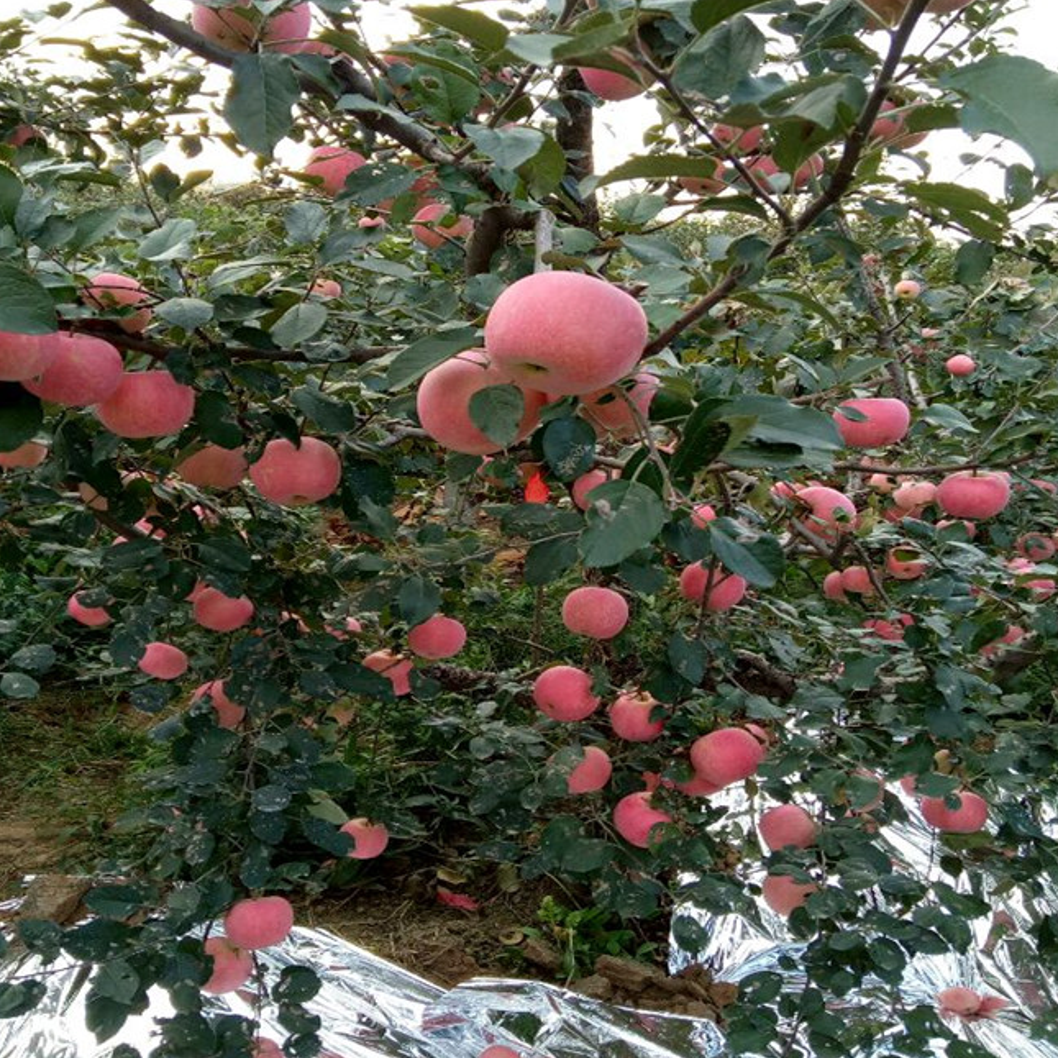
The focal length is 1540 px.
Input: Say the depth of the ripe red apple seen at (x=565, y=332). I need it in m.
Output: 0.850 metres
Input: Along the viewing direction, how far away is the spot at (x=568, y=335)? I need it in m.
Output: 0.851 metres
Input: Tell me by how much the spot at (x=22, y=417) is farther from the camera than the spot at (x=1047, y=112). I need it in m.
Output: 0.363 metres
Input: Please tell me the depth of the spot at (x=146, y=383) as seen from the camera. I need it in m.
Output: 1.099 metres
